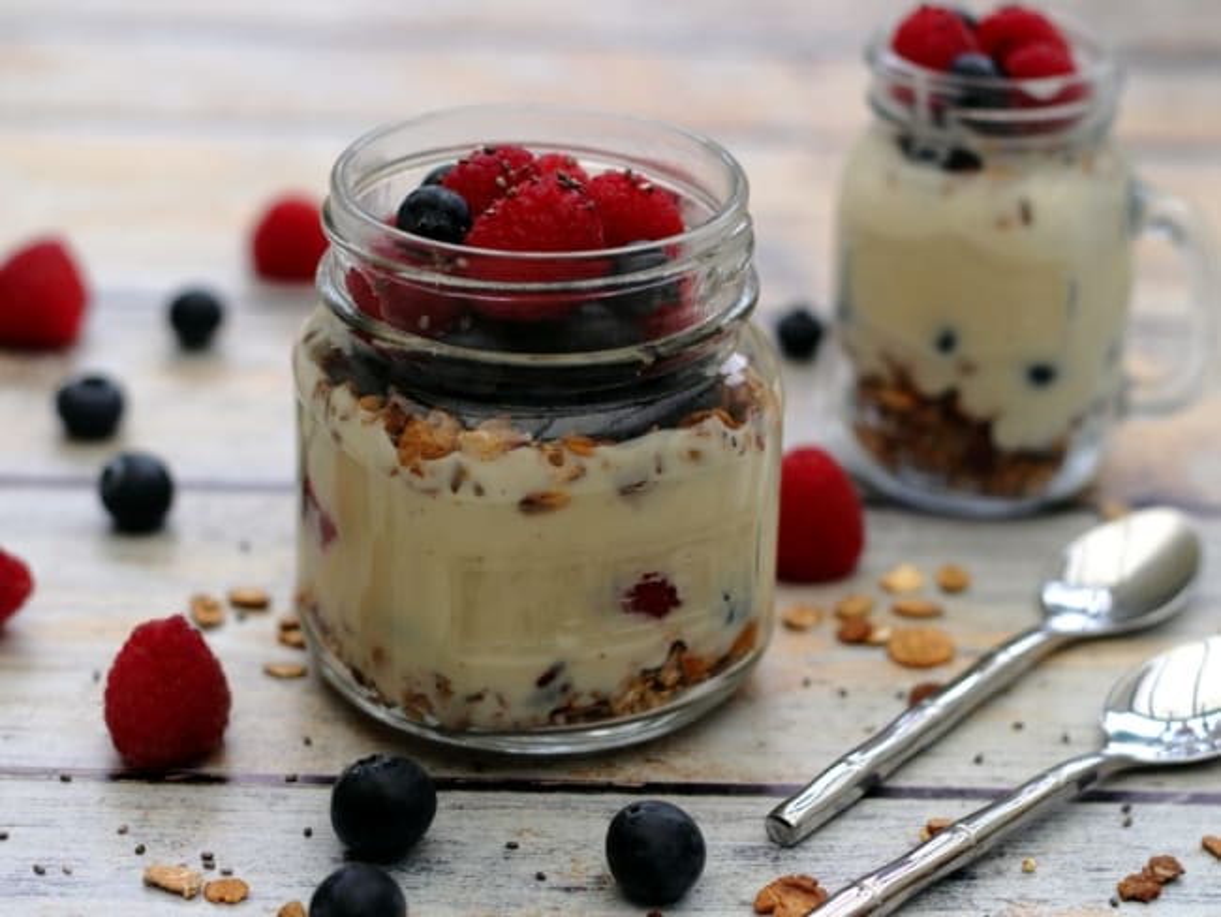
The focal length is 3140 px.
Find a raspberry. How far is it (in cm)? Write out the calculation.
Pixel: (166, 696)
Opposite edges: (162, 769), (171, 617)
Size in the image = √((171 − 162)² + (769 − 617)²) = 152 px
Real size ≈ 2.3 cm
Distance = focal length × real size ÷ size in the image = 3140 × 2.3 ÷ 152 = 47.5 cm
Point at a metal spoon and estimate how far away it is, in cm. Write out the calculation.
Pixel: (1071, 607)
Opposite edges: (771, 837), (1191, 528)
Size in the image = √((1191 − 771)² + (837 − 528)²) = 521 px
Real size ≈ 8.7 cm
Distance = focal length × real size ÷ size in the image = 3140 × 8.7 ÷ 521 = 52.4 cm
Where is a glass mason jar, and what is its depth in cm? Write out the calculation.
Pixel: (536, 451)
Opposite edges: (530, 108), (541, 750)
Size in the image = √((541 − 530)² + (750 − 108)²) = 642 px
Real size ≈ 9.6 cm
Distance = focal length × real size ÷ size in the image = 3140 × 9.6 ÷ 642 = 47.0 cm
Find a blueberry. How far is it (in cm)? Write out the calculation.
Pixel: (382, 807)
Opposite edges: (344, 844), (421, 767)
Size in the image = √((421 − 344)² + (844 − 767)²) = 109 px
Real size ≈ 1.6 cm
Distance = focal length × real size ÷ size in the image = 3140 × 1.6 ÷ 109 = 46.1 cm
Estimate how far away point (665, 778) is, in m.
0.48
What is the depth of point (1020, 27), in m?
0.54
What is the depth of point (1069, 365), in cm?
55.0
